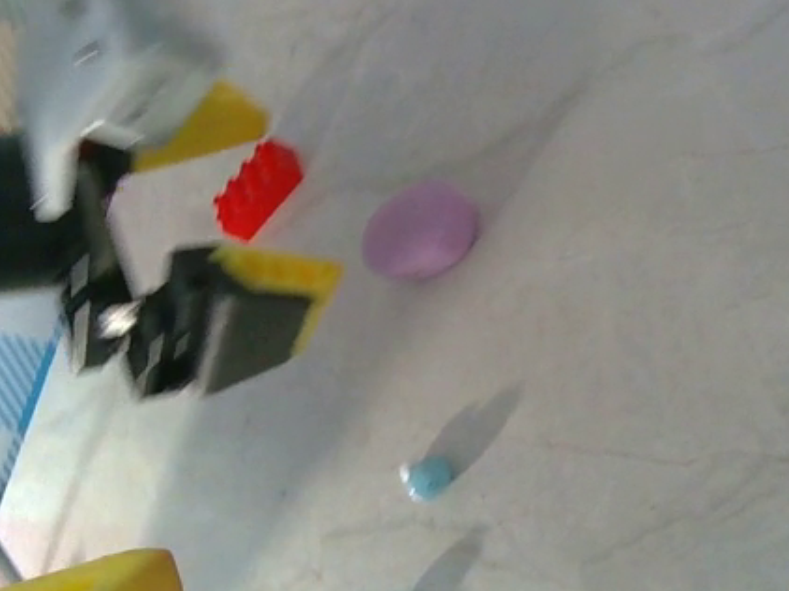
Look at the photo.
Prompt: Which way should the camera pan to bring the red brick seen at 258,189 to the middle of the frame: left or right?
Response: left

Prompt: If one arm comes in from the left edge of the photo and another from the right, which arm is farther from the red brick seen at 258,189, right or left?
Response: right

